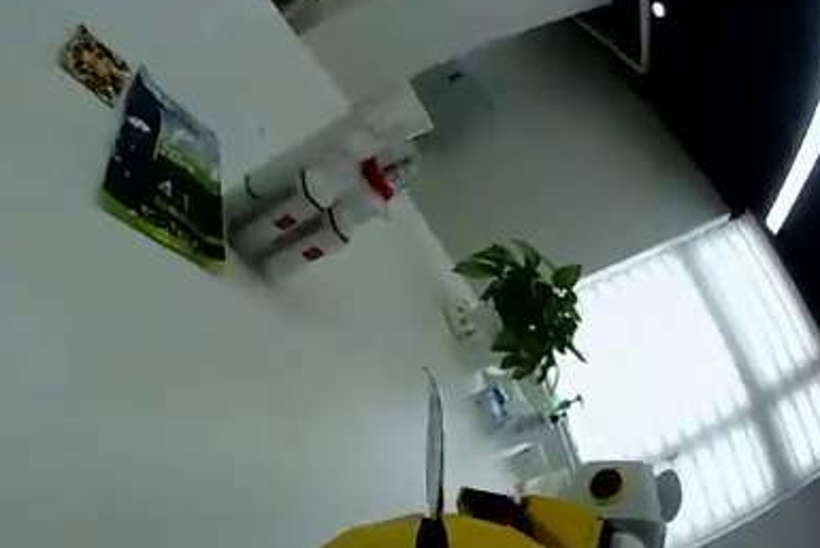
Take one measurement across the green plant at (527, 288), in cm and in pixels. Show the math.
True span: about 33.3 cm
Opposite edges: (506, 245), (558, 353)
Apparent span = sqrt((558 - 506)^2 + (353 - 245)^2) = 120 px
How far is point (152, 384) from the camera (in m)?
0.207
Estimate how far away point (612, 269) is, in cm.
254.9
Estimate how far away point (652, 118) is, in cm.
277.9
